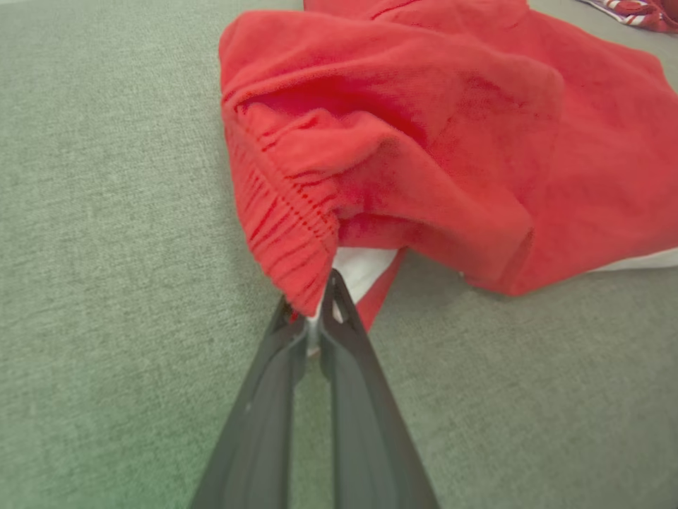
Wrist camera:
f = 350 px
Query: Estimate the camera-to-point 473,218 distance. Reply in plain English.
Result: The camera sees point 473,218 at a depth of 10.8 centimetres.
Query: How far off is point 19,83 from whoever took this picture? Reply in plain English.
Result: From where the picture was taken, point 19,83 is about 15.5 centimetres away.
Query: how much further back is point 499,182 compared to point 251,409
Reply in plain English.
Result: In this image, point 499,182 is behind point 251,409 by roughly 7.9 centimetres.
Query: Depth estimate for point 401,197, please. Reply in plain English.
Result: Point 401,197 sits 10.0 centimetres from the camera.
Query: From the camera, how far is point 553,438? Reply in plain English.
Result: The estimated depth of point 553,438 from the camera is 11.5 centimetres.
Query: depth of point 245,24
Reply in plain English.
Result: Point 245,24 sits 10.8 centimetres from the camera.
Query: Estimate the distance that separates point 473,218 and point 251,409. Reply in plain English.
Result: Measured point to point, point 473,218 and point 251,409 are 8.4 centimetres apart.
